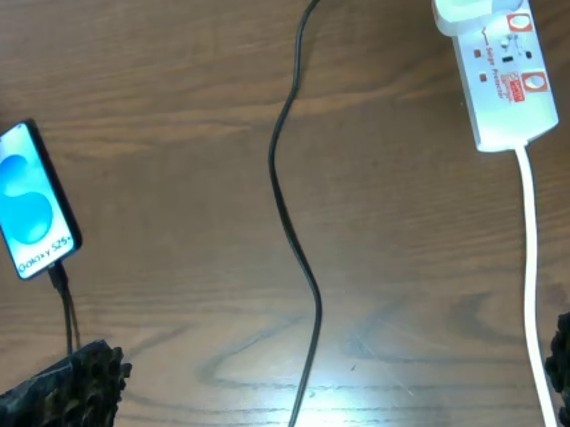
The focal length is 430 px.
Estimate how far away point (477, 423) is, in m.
0.348
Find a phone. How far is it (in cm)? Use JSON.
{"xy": [40, 232], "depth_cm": 43.5}
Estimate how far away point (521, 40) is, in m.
0.360
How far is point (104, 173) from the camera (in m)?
0.441
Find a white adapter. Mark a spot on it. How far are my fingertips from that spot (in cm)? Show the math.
Where the fingertips would meet: at (318, 366), depth ≈ 9.5 cm
White adapter: at (481, 5), depth ≈ 33.6 cm
Forward = object depth - fingertip depth = 33.6 - 9.5 = 24.1 cm
Right of the fingertips ≈ 12.7 cm
Down from the fingertips ≈ -19.3 cm
Distance = √(forward² + right² + down²) = √(24.1² + 12.7² + (-19.3)²) = 33.4 cm
